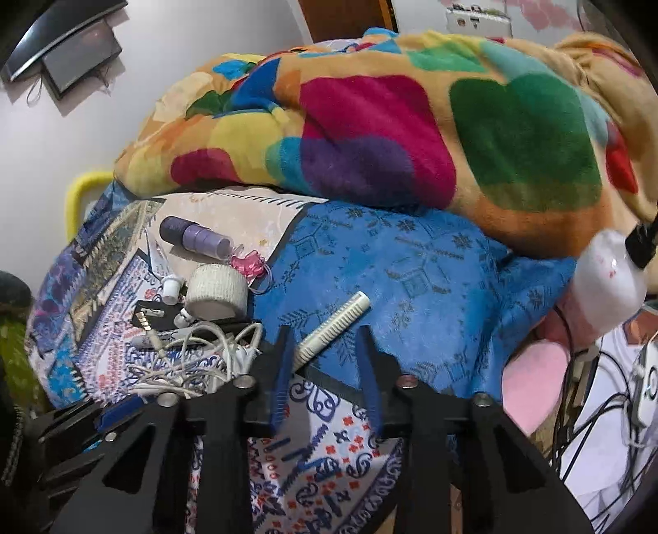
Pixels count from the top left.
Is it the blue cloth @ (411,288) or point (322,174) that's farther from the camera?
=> point (322,174)
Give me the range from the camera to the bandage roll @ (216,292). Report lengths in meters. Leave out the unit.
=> 0.129
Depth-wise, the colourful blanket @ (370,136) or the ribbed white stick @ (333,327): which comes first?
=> ribbed white stick
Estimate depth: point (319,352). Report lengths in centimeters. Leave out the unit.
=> 13.0
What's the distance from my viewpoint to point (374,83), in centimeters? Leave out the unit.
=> 19.0
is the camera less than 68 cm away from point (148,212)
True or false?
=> true
